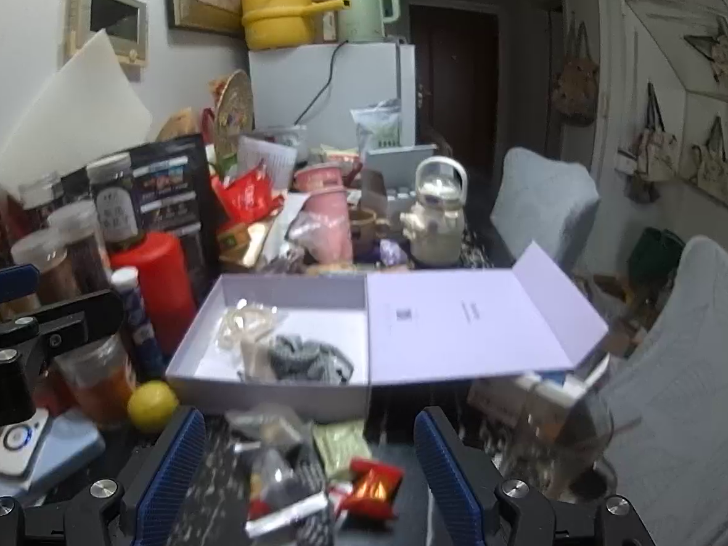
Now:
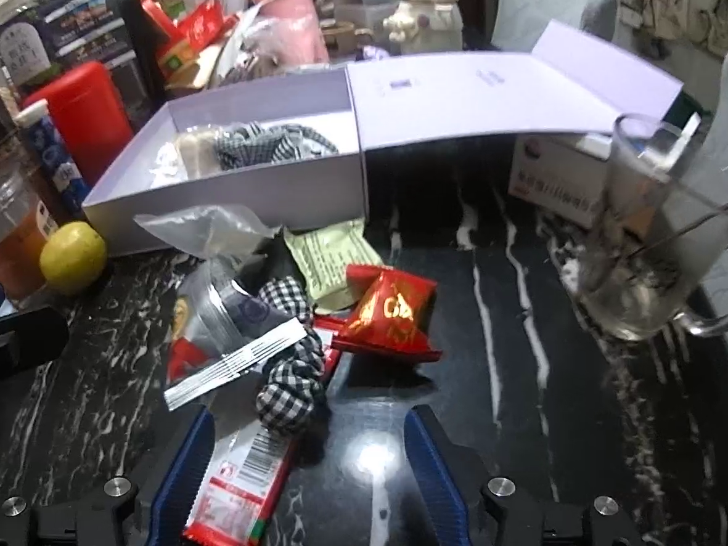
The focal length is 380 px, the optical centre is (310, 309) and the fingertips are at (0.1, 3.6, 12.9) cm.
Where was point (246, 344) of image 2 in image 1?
[293, 504]
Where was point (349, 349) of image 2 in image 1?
[347, 508]
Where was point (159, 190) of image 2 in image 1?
[230, 383]
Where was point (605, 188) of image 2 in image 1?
[524, 409]
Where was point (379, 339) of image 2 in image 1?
[365, 508]
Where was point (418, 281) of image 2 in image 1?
[393, 471]
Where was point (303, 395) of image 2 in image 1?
[324, 535]
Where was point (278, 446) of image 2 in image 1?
out of view
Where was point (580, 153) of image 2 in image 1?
[514, 387]
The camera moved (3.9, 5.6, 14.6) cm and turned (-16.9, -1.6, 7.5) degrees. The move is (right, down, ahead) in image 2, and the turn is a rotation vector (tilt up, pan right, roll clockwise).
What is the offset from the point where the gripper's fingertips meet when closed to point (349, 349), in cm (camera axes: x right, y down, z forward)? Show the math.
Same point in image 1: (347, 508)
Lens distortion: too large to triangulate
Estimated depth ≈ 17.9 cm
Right of the camera = (x - centre x) * depth / focal length = (349 - 310) * 17.9 / 380 = 1.8 cm
Down from the camera = (y - centre y) * depth / focal length = (349 - 309) * 17.9 / 380 = 1.9 cm
From the fingertips = (right, down, depth) - fingertips = (1.8, 1.9, 17.9) - (0.1, 3.6, 12.9) = (1.7, -1.7, 5.0) cm
Between the fingers? no
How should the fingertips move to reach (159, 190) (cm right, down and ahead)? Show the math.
Same point in image 1: (230, 383)
Lens distortion: too large to triangulate
Estimated depth ≈ 24.7 cm
Right of the camera ≈ -10.8 cm
Down from the camera ≈ -8.5 cm
From the fingertips = (right, down, depth) - fingertips = (-10.8, -8.5, 24.7) - (0.1, 3.6, 12.9) = (-10.9, -12.1, 11.8) cm
Between the fingers? no
